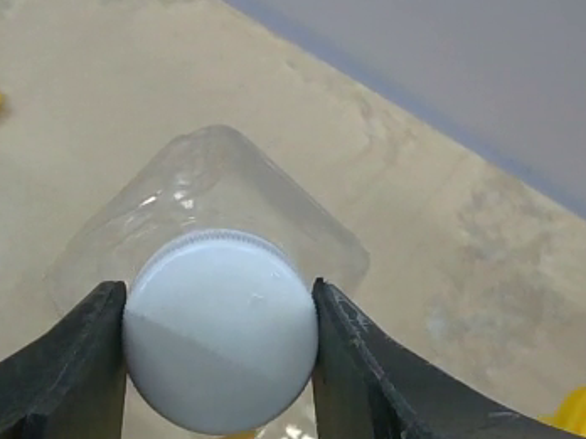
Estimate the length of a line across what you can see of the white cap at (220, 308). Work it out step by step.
True size ≈ 4.2 cm
Opposite edges: (220, 231), (220, 434)
Apparent size = 434 - 231 = 203 px
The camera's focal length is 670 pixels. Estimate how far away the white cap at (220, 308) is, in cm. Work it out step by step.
Depth = focal length * true size / apparent size = 670 * 4.2 / 203 = 13.9 cm
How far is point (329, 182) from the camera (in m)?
0.537
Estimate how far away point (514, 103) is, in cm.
49.7
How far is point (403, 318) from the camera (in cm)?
52.2
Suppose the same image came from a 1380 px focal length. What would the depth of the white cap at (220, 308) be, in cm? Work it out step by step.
Depth = focal length * true size / apparent size = 1380 * 4.2 / 203 = 28.6 cm
